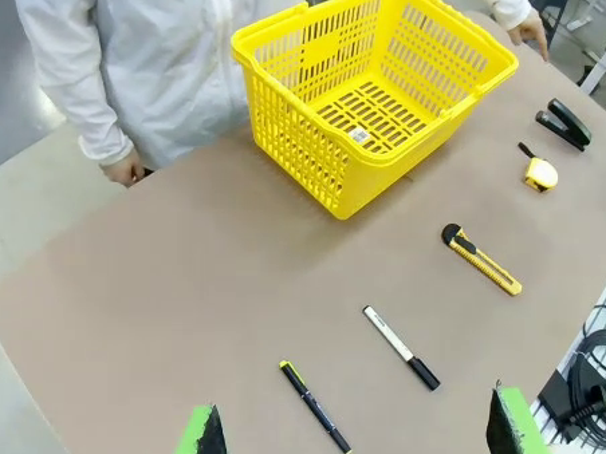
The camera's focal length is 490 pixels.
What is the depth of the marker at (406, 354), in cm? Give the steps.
Real size ≈ 13.7 cm
Opposite edges: (364, 307), (436, 387)
Apparent size = √((436 - 364)² + (387 - 307)²) = 108 px
Depth = focal length · real size / apparent size = 490 · 13.7 / 108 = 62.2 cm
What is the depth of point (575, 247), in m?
0.74
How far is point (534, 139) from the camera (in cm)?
83.9
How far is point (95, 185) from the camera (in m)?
1.66
